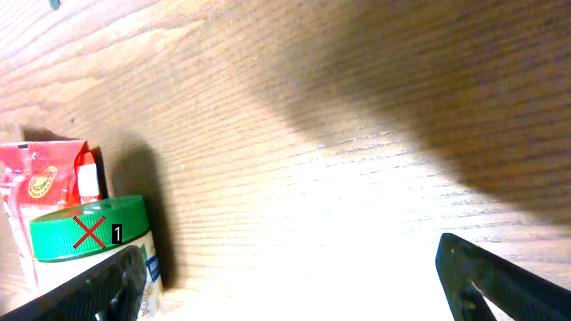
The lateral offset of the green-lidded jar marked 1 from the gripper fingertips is 11.4 centimeters to the left.
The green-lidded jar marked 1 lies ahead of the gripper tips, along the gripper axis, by 6.3 centimeters.
